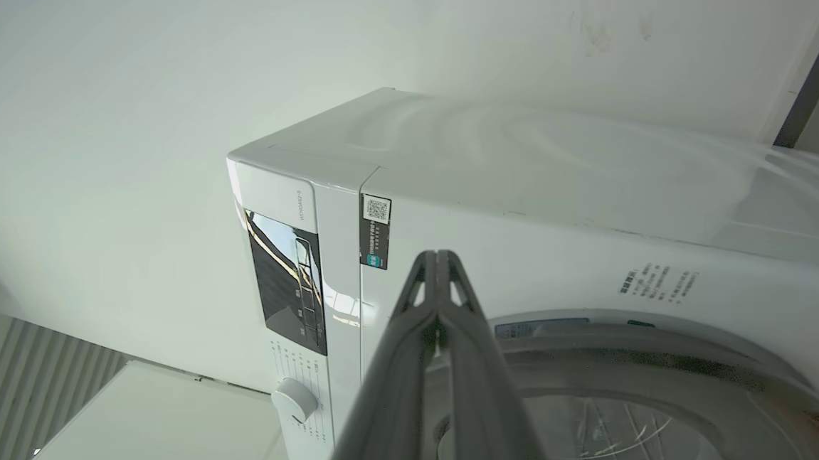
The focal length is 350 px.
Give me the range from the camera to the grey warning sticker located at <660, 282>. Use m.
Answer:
0.269 metres
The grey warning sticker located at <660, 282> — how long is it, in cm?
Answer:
5.1 centimetres
